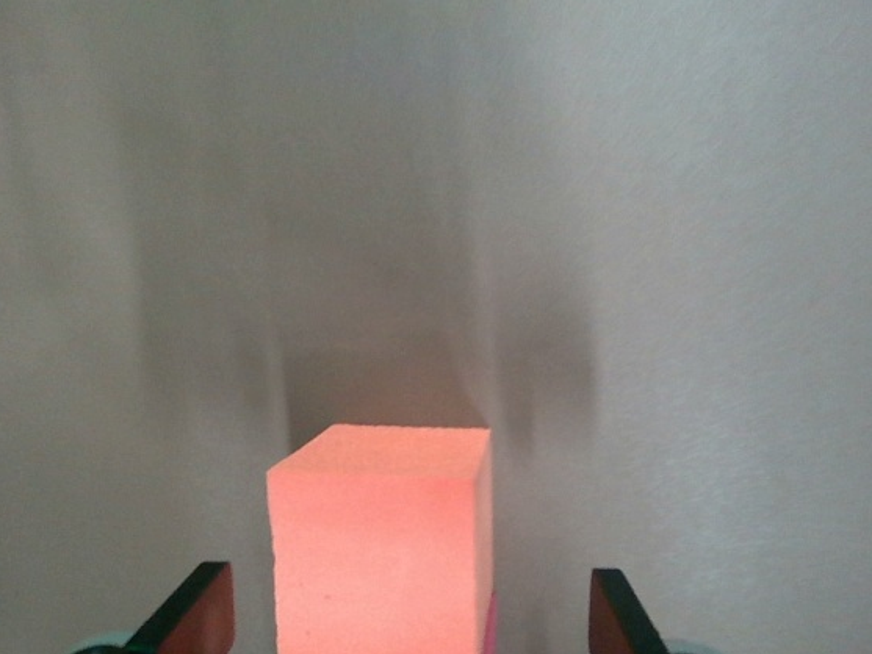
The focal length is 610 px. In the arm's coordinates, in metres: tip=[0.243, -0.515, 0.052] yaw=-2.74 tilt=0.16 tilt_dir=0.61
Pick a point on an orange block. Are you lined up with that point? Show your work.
Orange block: pixel (384, 549)
Spot straight below the gripper: (416, 591)
Gap right in the picture ~ -0.008 m
Gap up in the picture ~ 0.011 m
Picture right, in the arm's axes = (cos(yaw), sin(yaw)) = (cos(-2.74), sin(-2.74)) = (-0.920, -0.391)
Picture up, in the arm's axes = (-sin(yaw), cos(yaw)) = (0.391, -0.920)
Move = gap right * picture right + gap up * picture up = -0.008 * (-0.920, -0.391) + 0.011 * (0.391, -0.920) = (0.012, -0.007) m
New position = tip + move = (0.243, -0.515) + (0.012, -0.007) = (0.255, -0.522) m
Distance to move = sqrt(0.012**2 + (-0.007)**2) = 0.014 m
Lined up (within 0.02 m)? 0.014 < 0.02, so yes
